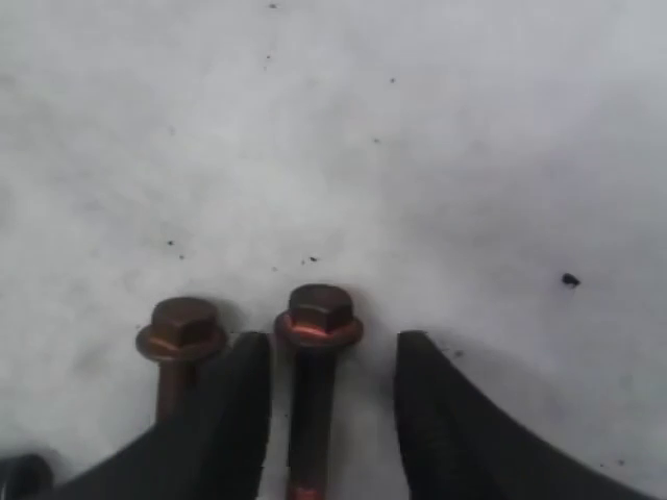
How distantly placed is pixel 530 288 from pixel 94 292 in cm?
11.0

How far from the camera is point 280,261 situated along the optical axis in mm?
128

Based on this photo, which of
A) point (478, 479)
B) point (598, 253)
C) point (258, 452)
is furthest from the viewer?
point (598, 253)

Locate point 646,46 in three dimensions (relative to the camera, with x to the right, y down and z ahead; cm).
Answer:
(7.1, -4.1, 11.8)

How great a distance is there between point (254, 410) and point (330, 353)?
2.4 centimetres

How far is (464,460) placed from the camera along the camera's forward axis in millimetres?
71

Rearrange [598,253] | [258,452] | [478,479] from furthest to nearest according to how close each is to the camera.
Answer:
[598,253], [258,452], [478,479]

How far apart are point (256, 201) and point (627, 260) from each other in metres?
0.09

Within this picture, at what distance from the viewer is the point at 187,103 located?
124 millimetres

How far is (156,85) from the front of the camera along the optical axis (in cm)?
12.4

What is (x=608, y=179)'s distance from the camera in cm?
12.2

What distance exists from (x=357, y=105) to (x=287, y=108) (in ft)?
0.06

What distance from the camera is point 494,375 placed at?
130 millimetres

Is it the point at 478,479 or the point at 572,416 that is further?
the point at 572,416

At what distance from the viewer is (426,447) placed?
9.2cm

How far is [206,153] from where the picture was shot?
12.6 centimetres

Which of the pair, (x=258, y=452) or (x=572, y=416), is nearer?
(x=258, y=452)

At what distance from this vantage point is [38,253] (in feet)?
0.43

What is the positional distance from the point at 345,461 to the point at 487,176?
82 mm

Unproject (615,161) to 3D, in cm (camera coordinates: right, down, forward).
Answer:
(6.6, -1.5, 12.2)

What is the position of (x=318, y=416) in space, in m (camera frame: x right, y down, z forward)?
(-0.004, 0.044, 0.119)
